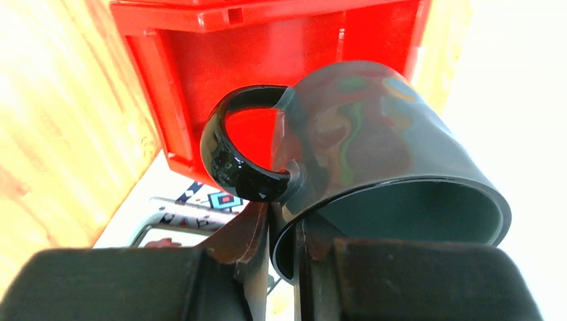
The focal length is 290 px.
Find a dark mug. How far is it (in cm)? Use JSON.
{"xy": [374, 168], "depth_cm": 8.9}
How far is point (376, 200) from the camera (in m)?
0.15
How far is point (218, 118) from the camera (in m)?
0.10
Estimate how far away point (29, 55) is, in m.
0.17
